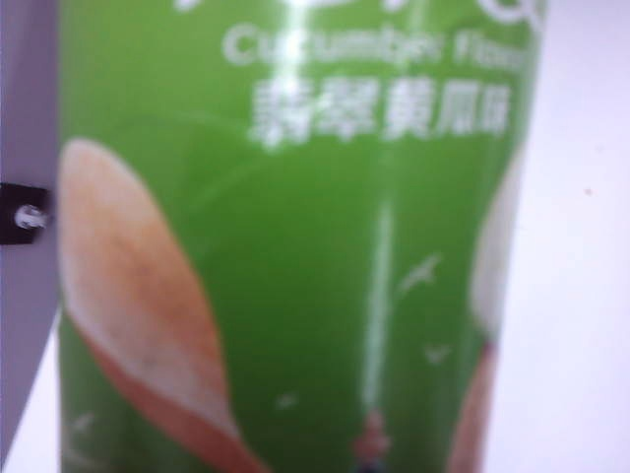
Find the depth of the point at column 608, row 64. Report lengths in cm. 22.0 cm
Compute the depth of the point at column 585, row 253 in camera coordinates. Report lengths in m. 0.220 m
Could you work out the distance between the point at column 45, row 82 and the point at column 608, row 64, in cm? 66.8 cm
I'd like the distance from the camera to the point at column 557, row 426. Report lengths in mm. 221 mm
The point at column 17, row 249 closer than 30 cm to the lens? no
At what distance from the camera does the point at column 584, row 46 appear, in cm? 22.3 cm
